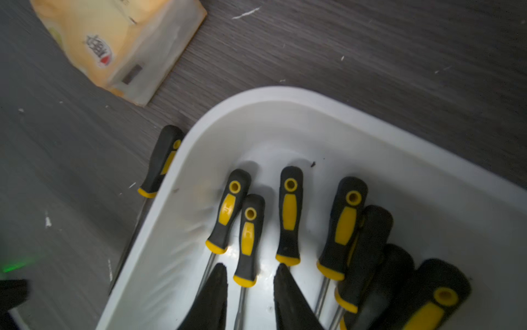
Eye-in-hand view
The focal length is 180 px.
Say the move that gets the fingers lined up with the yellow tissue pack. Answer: left by 3.6 inches and up by 4.1 inches
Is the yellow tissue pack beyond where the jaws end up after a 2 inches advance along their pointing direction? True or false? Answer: true
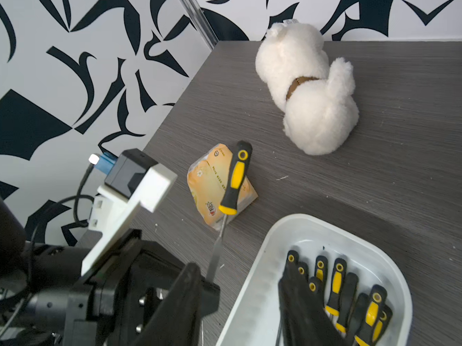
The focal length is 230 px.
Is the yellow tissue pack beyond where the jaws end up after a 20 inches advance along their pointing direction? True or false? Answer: false
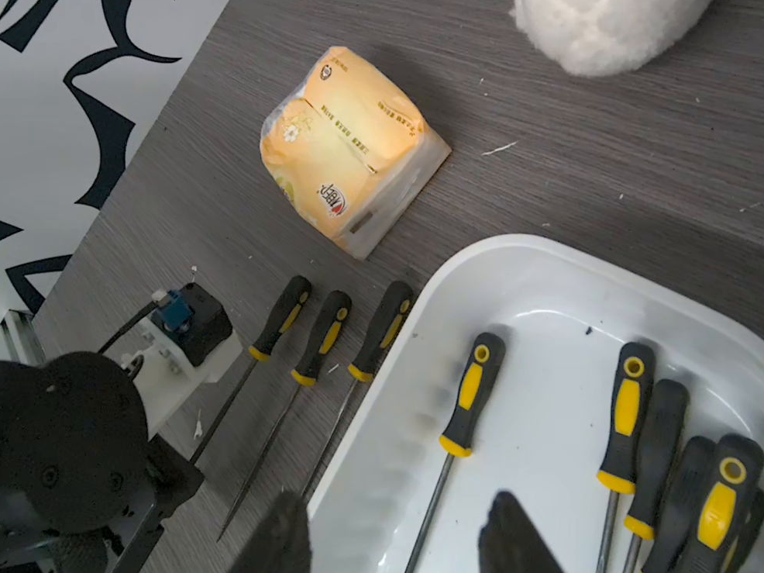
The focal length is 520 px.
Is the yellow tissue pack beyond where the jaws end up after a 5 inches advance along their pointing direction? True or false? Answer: true
